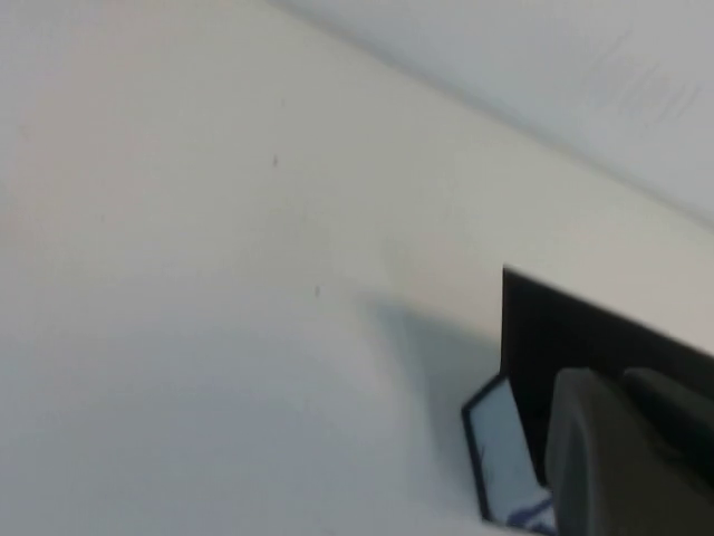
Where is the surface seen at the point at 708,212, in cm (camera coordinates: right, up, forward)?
(38.3, 6.9, 73.1)

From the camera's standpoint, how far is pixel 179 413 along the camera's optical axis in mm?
298

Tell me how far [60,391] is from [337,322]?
0.499 ft

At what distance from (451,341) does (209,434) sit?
0.565 ft

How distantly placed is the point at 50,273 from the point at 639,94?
55.7 centimetres

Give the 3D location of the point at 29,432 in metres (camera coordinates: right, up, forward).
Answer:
(-0.125, -0.060, 0.263)

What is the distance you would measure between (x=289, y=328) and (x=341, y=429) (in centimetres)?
6.4

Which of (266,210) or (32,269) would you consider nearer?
(32,269)

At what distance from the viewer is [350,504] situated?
0.298 m

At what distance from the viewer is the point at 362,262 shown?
42.8 centimetres

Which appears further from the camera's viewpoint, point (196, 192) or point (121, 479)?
point (196, 192)

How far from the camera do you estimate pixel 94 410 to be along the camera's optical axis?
282 mm

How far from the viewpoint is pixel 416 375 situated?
0.380 m

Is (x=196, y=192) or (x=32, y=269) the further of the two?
(x=196, y=192)

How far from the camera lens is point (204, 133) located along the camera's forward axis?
17.68 inches

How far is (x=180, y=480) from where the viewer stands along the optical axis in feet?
0.905

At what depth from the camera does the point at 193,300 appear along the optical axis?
1.139 feet
